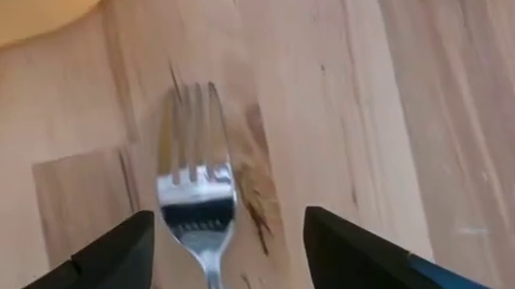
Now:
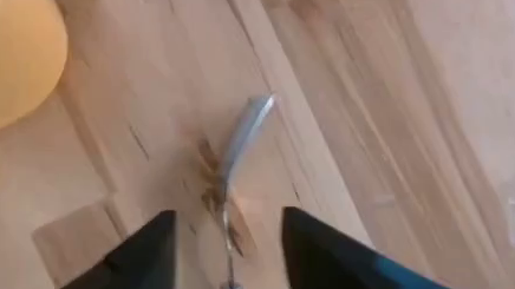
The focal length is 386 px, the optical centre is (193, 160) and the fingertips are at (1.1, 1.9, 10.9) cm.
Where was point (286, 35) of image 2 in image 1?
out of view
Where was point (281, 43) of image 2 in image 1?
[381, 3]
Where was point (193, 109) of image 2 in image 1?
[250, 65]
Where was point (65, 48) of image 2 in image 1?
out of view
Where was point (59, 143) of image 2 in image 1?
[88, 71]
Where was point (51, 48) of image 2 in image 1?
out of view
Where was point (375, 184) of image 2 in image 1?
[462, 208]
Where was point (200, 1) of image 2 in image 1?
out of view
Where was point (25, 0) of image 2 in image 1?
out of view
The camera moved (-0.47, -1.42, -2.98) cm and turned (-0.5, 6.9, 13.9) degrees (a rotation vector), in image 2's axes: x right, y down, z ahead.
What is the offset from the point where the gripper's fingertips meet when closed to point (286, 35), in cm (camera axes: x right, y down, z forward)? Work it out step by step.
Match in image 1: out of view, so can't triangulate
Depth: about 15.8 cm
Right of the camera = (x - centre x) * depth / focal length = (286 - 193) * 15.8 / 386 = 3.8 cm
Down from the camera = (y - centre y) * depth / focal length = (35 - 160) * 15.8 / 386 = -5.1 cm
From the fingertips = (right, down, depth) - fingertips = (3.8, -5.1, 15.8) - (1.1, 1.9, 10.9) = (2.7, -7.0, 4.9) cm
Is that point where the fingertips would close? no
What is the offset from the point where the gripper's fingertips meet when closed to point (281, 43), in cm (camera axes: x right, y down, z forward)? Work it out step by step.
Match in image 1: (381, 3)
Lens distortion: small
Corrected for the turn = (381, 3) rotated by (0.5, -6.9, -13.9) degrees = (286, -28)
Disparity in y = -28 - 43 = -71 px
Pixels from centre = -28 - 160 = -188 px
Depth = (focal length * move down - pixels from centre * move ahead) / disparity = (386 * (-1.42) - (-188) * (-2.98)) / (-71) = (-548.12 - 560.24) / (-71) = -1108.36 / (-71) = 15.6 cm
Right of the camera = (x - centre x) * depth / focal length = (281 - 193) * 15.6 / 386 = 3.6 cm
Down from the camera = (y - centre y) * depth / focal length = (43 - 160) * 15.6 / 386 = -4.7 cm
From the fingertips = (right, down, depth) - fingertips = (3.6, -4.7, 15.6) - (1.1, 1.9, 10.9) = (2.5, -6.6, 4.7) cm
Is that point where the fingertips would close? no
